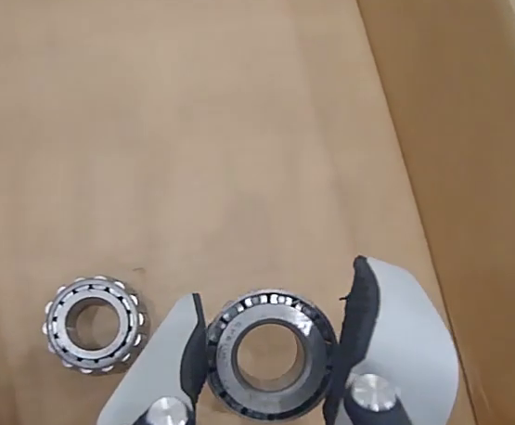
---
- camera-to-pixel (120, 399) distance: 86 mm
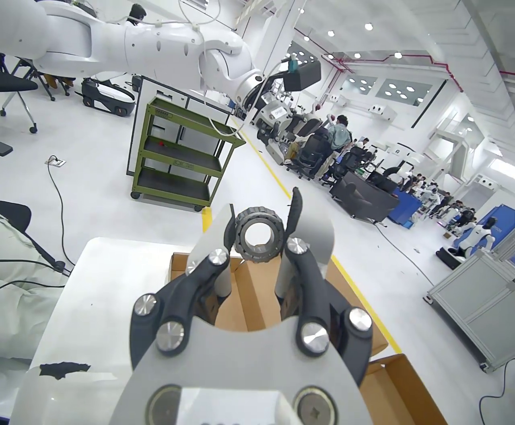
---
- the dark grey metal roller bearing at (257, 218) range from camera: 121 mm
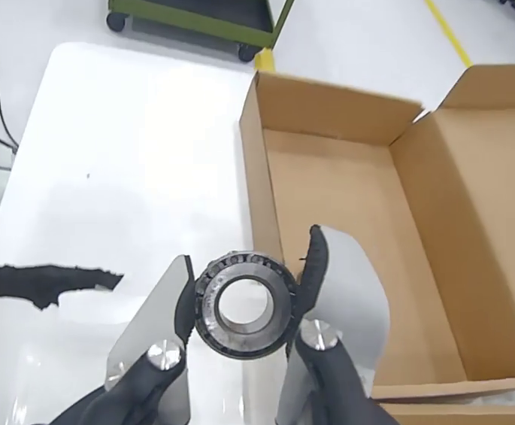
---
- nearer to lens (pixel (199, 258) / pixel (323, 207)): Pixel (199, 258)
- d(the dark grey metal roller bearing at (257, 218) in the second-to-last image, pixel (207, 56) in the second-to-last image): 393 mm
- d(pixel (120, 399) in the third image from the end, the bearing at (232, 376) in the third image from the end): 37 mm
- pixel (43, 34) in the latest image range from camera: 1259 mm
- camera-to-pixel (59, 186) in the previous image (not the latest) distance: 1295 mm
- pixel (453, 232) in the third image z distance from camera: 380 mm
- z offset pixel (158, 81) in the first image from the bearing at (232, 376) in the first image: 83 mm
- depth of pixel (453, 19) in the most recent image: 2512 mm
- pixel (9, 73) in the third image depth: 1111 mm
